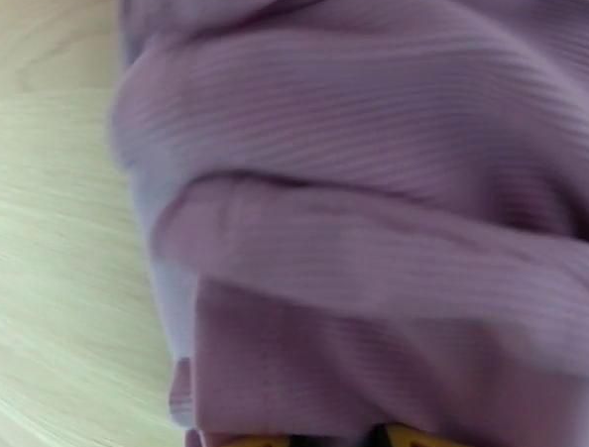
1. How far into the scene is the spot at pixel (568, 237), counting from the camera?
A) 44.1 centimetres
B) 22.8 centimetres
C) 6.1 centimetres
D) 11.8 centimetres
C) 6.1 centimetres
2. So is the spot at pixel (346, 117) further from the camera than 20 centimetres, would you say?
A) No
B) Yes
A) No
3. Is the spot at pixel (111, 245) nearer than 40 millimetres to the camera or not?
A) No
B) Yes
A) No
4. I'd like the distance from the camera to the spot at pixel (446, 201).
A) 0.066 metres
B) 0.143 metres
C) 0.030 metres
A) 0.066 metres
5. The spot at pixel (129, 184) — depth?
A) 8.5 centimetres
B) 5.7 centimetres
A) 8.5 centimetres
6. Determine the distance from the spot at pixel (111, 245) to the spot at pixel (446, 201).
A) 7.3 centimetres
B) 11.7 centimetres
A) 7.3 centimetres
